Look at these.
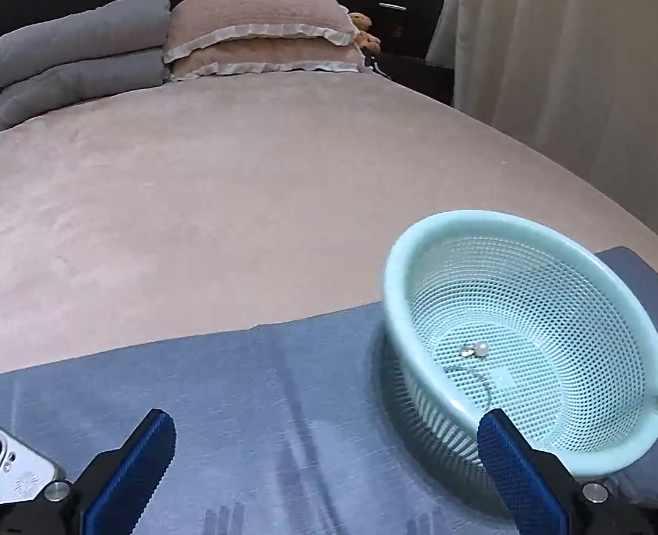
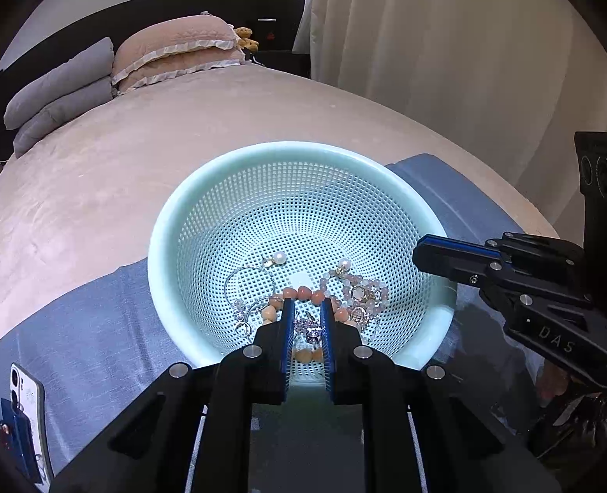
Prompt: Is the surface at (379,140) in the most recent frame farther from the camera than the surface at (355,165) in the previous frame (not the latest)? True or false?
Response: false

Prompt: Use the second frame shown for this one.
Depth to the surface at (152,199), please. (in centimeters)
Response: approximately 25.5 centimetres

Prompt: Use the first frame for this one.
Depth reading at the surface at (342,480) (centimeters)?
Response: approximately 18.3 centimetres

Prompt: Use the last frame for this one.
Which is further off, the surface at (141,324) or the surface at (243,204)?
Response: the surface at (243,204)

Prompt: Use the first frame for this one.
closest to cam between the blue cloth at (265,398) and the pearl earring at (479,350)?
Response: the blue cloth

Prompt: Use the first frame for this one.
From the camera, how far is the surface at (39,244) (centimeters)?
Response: approximately 31.9 centimetres

